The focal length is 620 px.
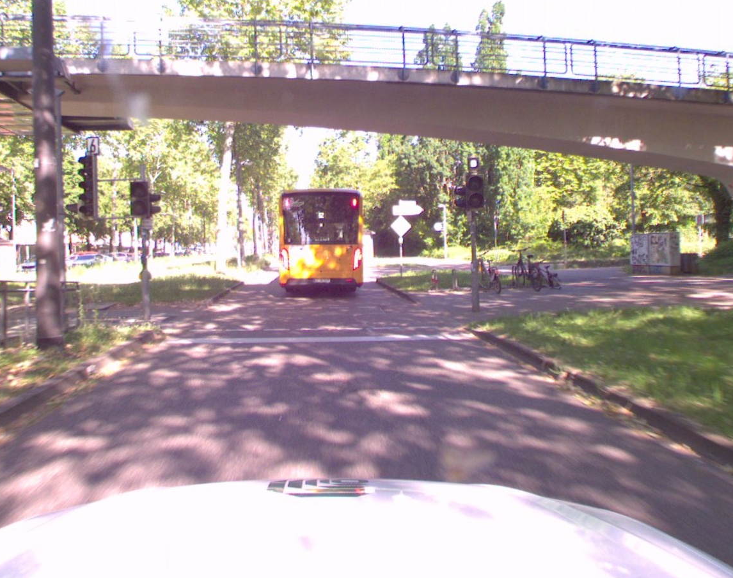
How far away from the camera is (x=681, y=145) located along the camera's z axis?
659 inches

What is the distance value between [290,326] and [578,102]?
30.0ft

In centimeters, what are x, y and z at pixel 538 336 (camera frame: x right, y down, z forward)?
(236, 64, 900)

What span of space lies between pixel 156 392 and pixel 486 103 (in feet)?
39.5

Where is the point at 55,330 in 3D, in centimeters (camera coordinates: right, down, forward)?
(-432, 57, 827)

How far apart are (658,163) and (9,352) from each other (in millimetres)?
16789

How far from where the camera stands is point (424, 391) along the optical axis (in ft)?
22.1

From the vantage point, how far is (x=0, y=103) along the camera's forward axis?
44.3 feet

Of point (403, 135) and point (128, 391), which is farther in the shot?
point (403, 135)

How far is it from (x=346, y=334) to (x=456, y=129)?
7320mm

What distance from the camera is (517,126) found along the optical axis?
15929 millimetres

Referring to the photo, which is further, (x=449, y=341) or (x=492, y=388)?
(x=449, y=341)

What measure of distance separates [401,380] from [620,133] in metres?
12.1

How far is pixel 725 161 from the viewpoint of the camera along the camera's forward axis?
55.7ft

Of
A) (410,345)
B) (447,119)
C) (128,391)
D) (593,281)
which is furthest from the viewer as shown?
(593,281)

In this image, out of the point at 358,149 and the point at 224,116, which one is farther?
the point at 358,149

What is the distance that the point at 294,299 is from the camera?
1857 centimetres

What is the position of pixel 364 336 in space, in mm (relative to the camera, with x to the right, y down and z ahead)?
(-84, 795, 10750)

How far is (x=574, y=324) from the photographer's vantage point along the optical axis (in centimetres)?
1027

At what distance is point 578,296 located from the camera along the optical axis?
15.7m

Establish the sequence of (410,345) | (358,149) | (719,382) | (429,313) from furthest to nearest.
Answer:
(358,149), (429,313), (410,345), (719,382)

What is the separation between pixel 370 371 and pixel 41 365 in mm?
4017

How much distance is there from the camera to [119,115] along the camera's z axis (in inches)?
600
